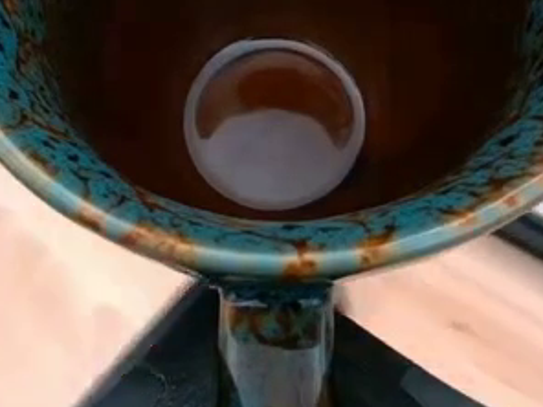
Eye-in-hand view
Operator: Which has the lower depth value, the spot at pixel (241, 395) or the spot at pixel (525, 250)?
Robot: the spot at pixel (241, 395)
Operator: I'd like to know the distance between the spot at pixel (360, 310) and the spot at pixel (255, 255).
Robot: approximately 35.4 centimetres
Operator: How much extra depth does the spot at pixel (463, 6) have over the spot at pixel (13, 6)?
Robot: approximately 3.0 centimetres
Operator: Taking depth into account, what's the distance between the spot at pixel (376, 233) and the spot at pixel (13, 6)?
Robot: approximately 6.7 centimetres
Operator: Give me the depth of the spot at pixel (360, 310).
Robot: approximately 40.6 centimetres
